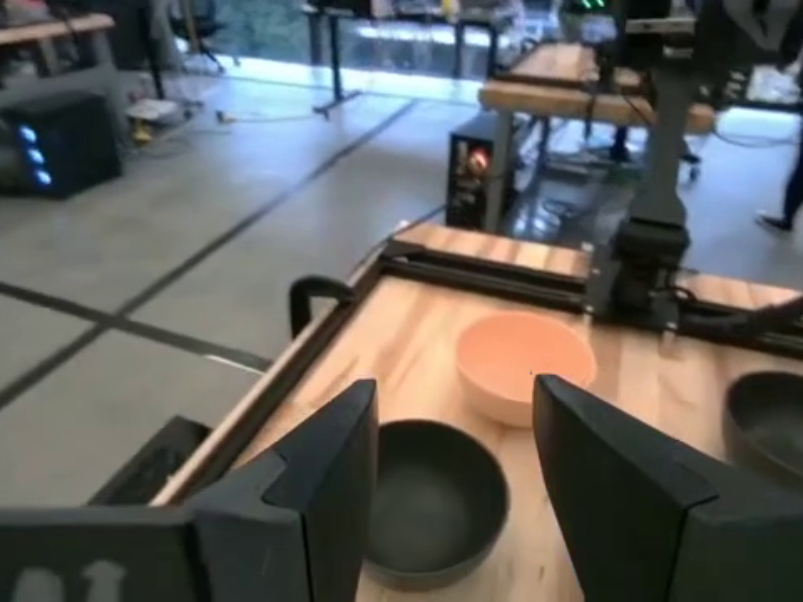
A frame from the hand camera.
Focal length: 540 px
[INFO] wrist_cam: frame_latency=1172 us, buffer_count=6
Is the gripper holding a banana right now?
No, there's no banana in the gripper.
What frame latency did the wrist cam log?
The log shows a frame latency of 1172 us.
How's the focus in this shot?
The whole image is soft and blurry, including the background.
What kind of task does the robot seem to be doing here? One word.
Grasping
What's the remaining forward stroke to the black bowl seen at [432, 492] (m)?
0.309 meters
